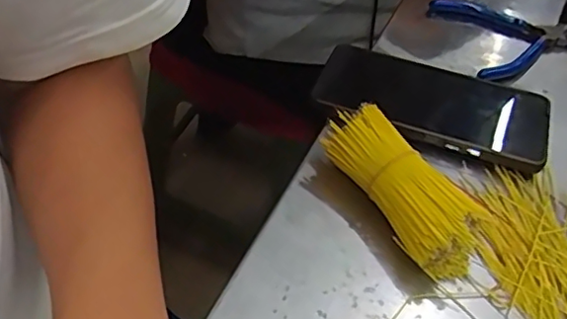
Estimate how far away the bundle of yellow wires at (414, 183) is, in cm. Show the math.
Edge pixels: (329, 123), (470, 257)
True size ≈ 12.0 cm
Apparent size = √((470 - 329)² + (257 - 123)²) = 195 px
Focal length ≈ 580 px
Depth = focal length × true size / apparent size = 580 × 12.0 / 195 = 35.7 cm
